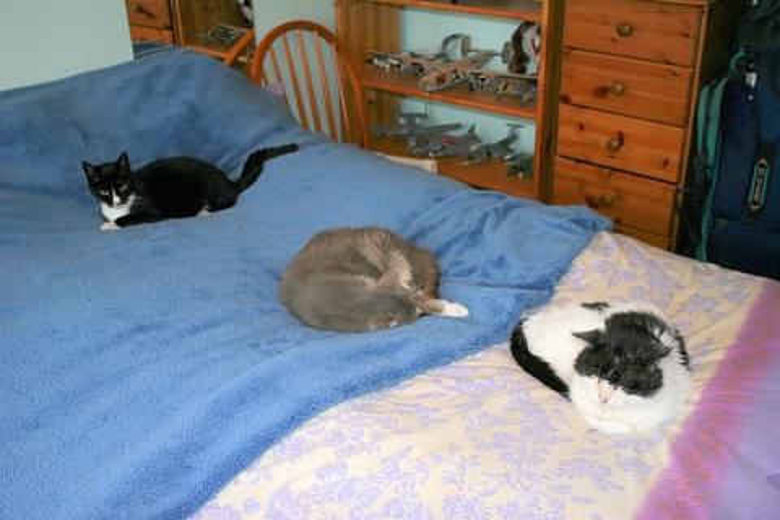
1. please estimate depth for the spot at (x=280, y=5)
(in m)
3.73 m.
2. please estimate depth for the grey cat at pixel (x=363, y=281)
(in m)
2.57 m.
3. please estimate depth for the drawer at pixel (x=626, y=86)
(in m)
3.30 m.
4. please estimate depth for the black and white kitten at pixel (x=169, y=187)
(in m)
2.99 m.
